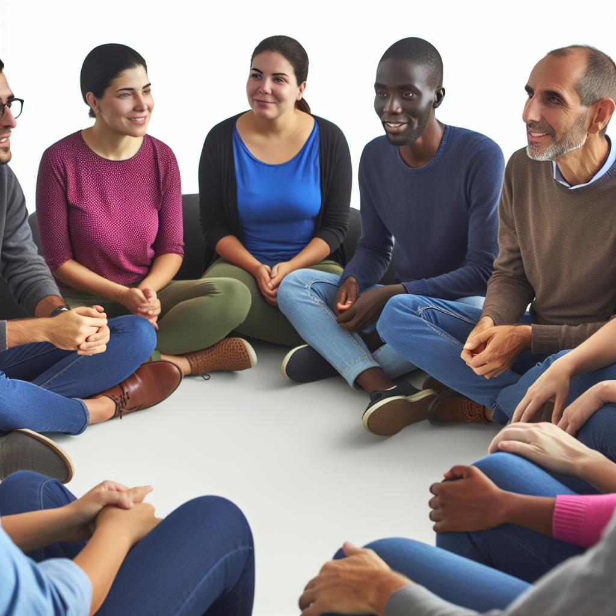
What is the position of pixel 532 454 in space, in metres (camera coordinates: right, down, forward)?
(0.41, 0.27, 1.60)

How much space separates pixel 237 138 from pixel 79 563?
2362 mm

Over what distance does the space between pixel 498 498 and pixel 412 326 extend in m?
1.19

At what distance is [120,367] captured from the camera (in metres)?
2.73

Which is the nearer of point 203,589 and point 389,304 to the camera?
point 203,589

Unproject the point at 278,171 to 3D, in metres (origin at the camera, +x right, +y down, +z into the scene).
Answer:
(-0.11, -0.52, 3.34)

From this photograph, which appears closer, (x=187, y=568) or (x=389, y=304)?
(x=187, y=568)

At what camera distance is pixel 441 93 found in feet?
9.70

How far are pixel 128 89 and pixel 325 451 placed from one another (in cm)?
139

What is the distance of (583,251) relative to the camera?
237 centimetres

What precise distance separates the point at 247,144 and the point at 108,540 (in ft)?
7.50

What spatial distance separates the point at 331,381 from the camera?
310cm

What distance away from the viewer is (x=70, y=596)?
1.11 meters

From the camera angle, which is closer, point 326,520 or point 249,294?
point 326,520

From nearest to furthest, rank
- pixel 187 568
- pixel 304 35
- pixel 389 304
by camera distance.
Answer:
pixel 187 568 → pixel 389 304 → pixel 304 35

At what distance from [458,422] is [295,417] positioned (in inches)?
20.2

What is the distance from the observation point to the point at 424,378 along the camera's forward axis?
3105 mm

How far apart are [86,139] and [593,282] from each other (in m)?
1.77

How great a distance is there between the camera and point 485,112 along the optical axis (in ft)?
19.6

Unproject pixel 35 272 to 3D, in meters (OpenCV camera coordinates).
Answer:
(-0.85, -0.11, 2.75)

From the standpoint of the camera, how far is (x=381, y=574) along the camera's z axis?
1.21 meters

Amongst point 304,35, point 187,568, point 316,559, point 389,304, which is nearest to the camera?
point 187,568

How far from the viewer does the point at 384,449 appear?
2559 mm
